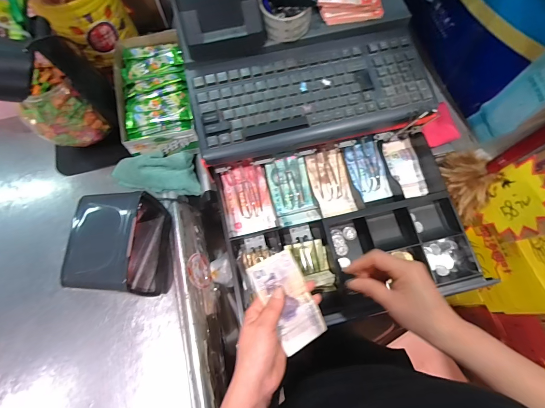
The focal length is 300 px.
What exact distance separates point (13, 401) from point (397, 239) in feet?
2.123

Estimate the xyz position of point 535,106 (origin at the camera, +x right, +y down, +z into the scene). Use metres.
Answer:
(0.426, -0.158, 0.480)

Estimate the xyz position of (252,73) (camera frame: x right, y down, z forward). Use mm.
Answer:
(-32, -212, 485)

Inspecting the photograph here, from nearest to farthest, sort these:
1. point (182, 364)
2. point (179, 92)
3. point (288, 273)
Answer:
point (288, 273) → point (182, 364) → point (179, 92)

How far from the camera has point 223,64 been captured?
0.486m

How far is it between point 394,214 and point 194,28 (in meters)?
0.429

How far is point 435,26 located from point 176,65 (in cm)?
54.7

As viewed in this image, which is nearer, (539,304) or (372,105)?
(372,105)

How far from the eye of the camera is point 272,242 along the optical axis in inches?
20.33

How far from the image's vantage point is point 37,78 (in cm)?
49.6

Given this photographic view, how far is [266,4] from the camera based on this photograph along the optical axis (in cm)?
47.0

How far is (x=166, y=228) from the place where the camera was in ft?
1.732

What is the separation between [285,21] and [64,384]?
653mm

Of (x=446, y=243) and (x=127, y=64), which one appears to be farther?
(x=127, y=64)

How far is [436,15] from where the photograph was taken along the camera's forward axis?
627mm

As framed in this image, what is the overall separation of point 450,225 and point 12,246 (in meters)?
0.767

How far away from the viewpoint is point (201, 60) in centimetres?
47.8

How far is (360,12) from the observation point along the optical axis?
1.640ft

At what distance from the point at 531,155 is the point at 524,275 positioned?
0.830 ft

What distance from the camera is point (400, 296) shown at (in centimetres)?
32.4

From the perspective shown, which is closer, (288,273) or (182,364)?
(288,273)

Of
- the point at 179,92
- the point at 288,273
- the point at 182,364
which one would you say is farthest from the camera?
the point at 179,92

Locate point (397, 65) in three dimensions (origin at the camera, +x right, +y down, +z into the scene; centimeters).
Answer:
(21.0, -23.1, 49.8)
